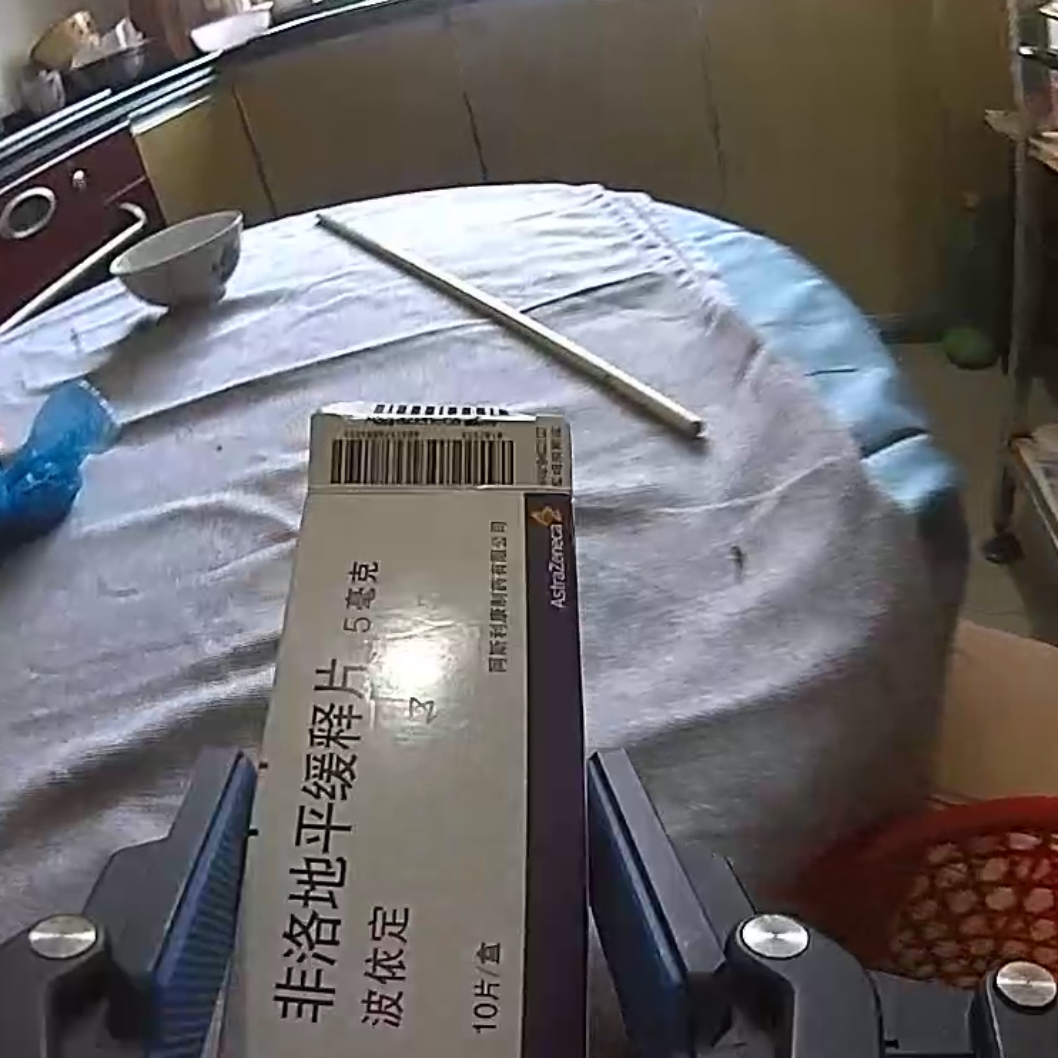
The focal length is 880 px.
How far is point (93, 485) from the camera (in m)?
0.486
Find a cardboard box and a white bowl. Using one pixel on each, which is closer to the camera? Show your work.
Cardboard box: at (411, 966), depth ≈ 9.5 cm
White bowl: at (181, 264), depth ≈ 64.3 cm
Compare the depths: 9.5 < 64.3
Answer: cardboard box
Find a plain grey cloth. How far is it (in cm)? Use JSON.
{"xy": [767, 625], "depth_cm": 26.0}
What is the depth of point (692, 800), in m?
0.222
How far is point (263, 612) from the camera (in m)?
0.349
